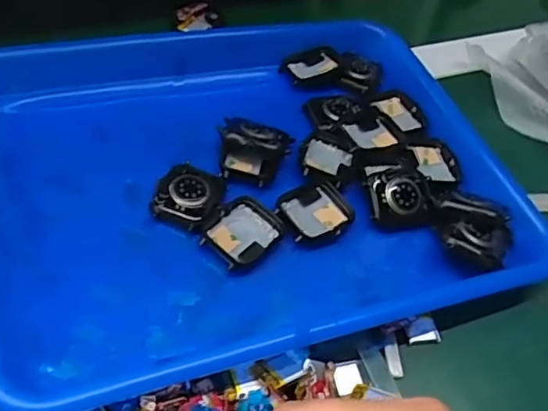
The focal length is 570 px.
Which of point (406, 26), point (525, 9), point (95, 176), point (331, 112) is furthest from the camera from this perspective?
point (525, 9)

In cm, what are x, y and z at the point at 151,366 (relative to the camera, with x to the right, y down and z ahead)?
(-5.9, 7.7, 27.4)

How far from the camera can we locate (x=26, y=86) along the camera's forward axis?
1.199 ft

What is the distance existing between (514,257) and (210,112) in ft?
0.725

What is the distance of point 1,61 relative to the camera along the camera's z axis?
1.154ft

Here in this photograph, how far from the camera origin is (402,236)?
13.97 inches

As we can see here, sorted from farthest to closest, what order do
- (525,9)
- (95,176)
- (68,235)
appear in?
(525,9) → (95,176) → (68,235)

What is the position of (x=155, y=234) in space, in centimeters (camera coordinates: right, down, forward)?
(-6.7, 1.7, 32.3)

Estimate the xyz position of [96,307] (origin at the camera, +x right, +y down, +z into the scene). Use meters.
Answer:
(-0.089, 0.051, 0.284)

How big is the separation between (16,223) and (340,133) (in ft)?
0.693

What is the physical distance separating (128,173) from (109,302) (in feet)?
0.299

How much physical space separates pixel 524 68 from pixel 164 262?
344 millimetres

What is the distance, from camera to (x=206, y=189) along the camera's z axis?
1.114 feet

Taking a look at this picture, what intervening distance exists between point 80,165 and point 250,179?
105 millimetres

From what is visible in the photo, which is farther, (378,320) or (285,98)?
(285,98)

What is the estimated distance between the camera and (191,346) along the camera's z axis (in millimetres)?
286

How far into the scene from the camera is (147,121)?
15.36 inches

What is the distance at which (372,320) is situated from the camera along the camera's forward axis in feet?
1.061

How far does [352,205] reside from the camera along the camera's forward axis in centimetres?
36.1

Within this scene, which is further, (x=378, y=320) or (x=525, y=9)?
(x=525, y=9)

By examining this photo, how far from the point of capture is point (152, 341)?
282 mm

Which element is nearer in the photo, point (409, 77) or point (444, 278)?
point (444, 278)

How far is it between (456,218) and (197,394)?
7.51 inches
